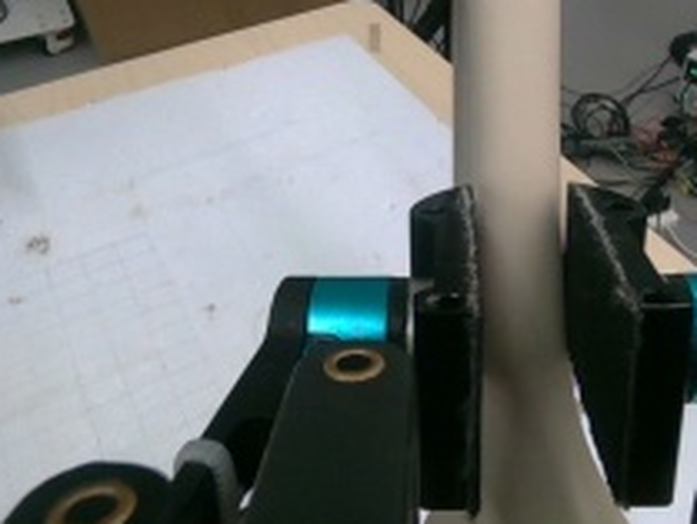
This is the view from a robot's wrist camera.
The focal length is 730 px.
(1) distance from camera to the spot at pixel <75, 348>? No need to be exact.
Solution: Around 0.49 metres.
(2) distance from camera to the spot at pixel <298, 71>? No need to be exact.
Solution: Around 0.72 metres.
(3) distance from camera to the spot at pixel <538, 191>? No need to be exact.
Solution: Around 0.10 metres.
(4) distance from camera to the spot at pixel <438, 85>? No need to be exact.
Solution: Around 0.70 metres.
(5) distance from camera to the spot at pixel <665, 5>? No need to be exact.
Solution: Around 2.09 metres.
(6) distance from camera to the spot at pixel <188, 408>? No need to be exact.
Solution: Around 0.45 metres.
